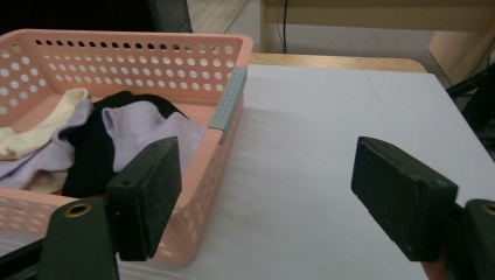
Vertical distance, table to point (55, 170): 2.8 centimeters
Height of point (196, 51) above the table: 6.8 centimeters
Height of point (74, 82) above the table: 2.4 centimeters
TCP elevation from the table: 10.4 centimeters
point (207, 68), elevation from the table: 4.9 centimeters
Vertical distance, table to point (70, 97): 2.8 centimeters
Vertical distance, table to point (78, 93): 3.3 centimeters
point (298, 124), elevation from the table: 0.0 centimeters
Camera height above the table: 18.7 centimeters
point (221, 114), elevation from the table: 8.4 centimeters
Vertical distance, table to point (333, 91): 0.0 centimeters
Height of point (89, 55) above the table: 6.1 centimeters
